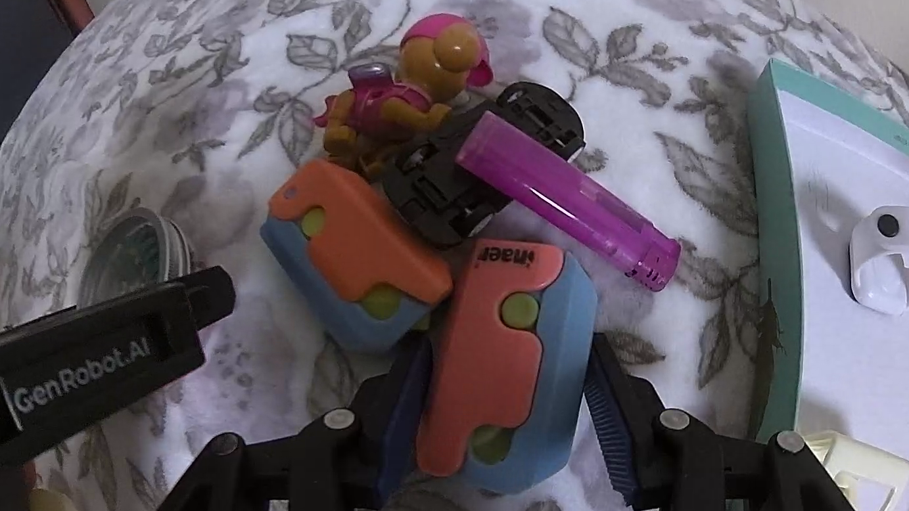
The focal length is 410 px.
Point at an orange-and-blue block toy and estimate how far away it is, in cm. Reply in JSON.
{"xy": [364, 273], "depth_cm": 11.5}
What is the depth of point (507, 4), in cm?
20.1
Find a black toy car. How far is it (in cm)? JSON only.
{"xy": [430, 190], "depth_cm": 11.9}
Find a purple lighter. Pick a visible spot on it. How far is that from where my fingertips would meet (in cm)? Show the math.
Where the fingertips would meet: pixel (505, 348), depth ≈ 12.9 cm
Purple lighter: pixel (495, 152), depth ≈ 11.5 cm
Ahead = object depth - fingertip depth = 11.5 - 12.9 = -1.4 cm
Right of the fingertips ≈ -0.3 cm
Down from the fingertips ≈ -6.1 cm
Straight-line distance = sqrt(ahead^2 + right^2 + down^2) = sqrt((-1.4)^2 + (-0.3)^2 + (-6.1)^2) = 6.3 cm
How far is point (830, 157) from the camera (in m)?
0.153
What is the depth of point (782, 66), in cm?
14.1
